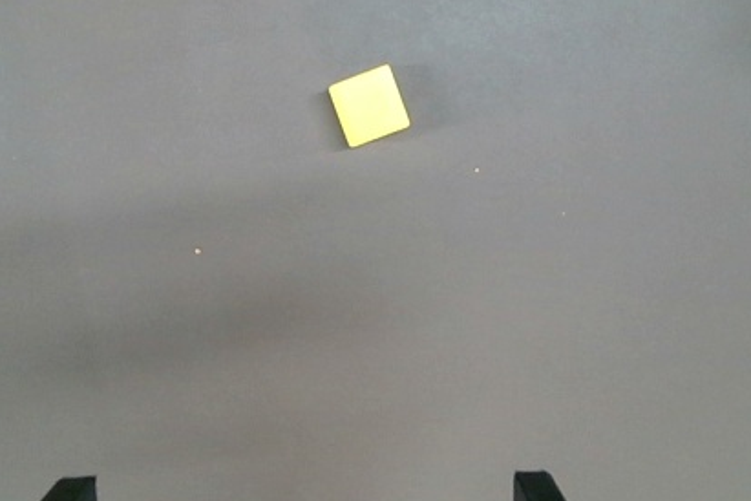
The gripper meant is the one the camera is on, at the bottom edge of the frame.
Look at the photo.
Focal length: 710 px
The lateral move that lines the hand up with the yellow block at column 368, row 99 is 25 millimeters to the right.
Per the wrist feed, pointing the jaws at the yellow block at column 368, row 99 needs a move up.
Depth-wise, along the approach, the yellow block at column 368, row 99 lies in front of the fingers by 379 millimeters.
